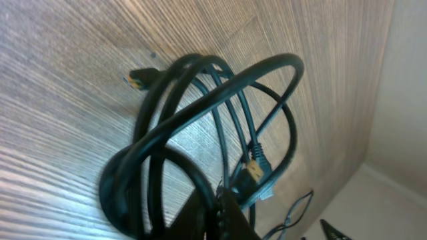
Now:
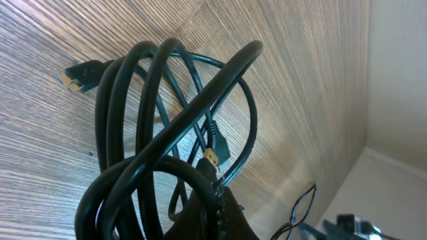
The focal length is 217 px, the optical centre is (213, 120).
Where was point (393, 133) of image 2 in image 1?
[391, 152]
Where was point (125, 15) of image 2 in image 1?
[196, 20]
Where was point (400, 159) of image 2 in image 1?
[395, 178]
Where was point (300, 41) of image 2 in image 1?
[324, 57]
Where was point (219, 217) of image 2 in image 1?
on the gripper
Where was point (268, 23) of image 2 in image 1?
[301, 38]
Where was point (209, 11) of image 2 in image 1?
[257, 23]
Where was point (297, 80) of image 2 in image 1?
[315, 91]
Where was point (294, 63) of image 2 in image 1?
[315, 76]
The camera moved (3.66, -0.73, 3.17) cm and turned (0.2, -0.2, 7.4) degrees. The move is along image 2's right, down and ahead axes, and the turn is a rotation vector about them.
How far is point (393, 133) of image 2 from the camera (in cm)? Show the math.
Same point in image 1: (391, 152)
Lens distortion: small
Without the rotation = (391, 152) rotated by (-0.2, 0.2, -7.4) degrees = (395, 130)
Parallax in y = 130 − 133 = -3 px, too small to triangulate
Estimated depth ≈ 69.9 cm
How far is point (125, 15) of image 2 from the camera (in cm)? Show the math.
Same point in image 1: (196, 20)
Lens distortion: small
Without the rotation = (196, 20) rotated by (-0.2, 0.2, -7.4) degrees = (184, 24)
Parallax in x = 184 − 125 = 59 px
Pixels from centre = 184 − 213 = -29 px
Depth = (focal length × move right − pixels from centre × move ahead) / parallax = (217 × 3.66 − (-29) × 3.17) / 59 = (794.22 − (-91.93)) / 59 = 886.15 / 59 = 15.0 cm
